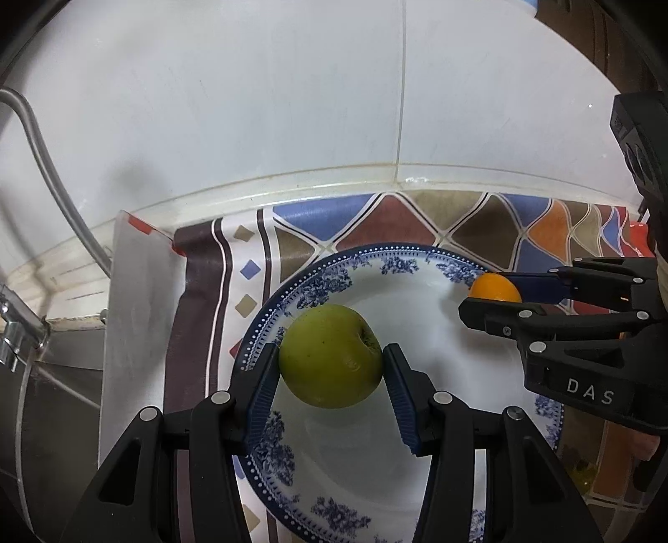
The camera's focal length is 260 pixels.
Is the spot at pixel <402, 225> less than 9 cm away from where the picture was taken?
no
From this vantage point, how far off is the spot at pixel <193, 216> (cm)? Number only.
19.6
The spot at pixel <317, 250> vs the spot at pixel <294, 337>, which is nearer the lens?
spot at pixel <294, 337>
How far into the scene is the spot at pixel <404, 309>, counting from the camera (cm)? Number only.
17.1
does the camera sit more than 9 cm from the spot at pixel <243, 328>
yes
